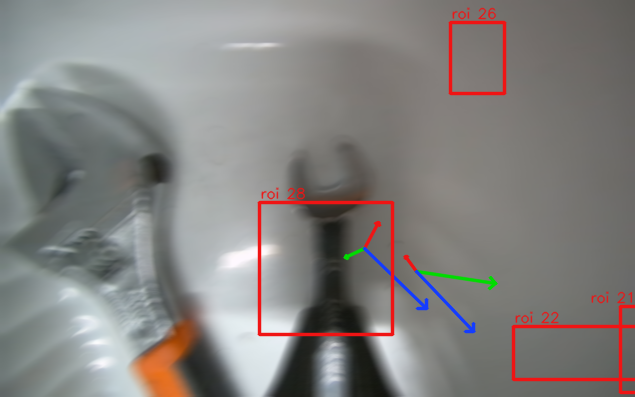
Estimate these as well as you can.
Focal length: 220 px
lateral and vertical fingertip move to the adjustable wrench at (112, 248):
Left 7 cm, up 4 cm
